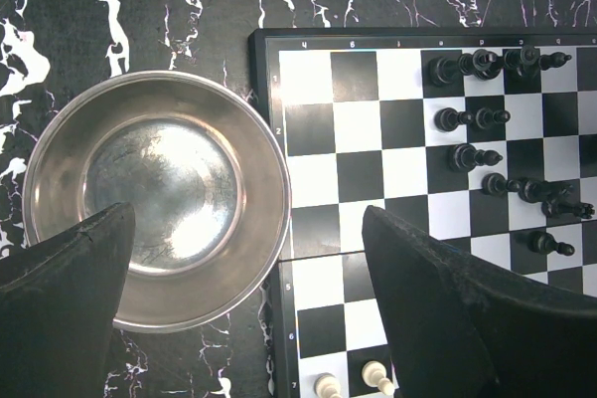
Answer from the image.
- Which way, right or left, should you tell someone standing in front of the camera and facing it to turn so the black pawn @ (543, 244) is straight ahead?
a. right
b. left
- b
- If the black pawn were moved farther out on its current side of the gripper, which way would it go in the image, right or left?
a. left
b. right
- b
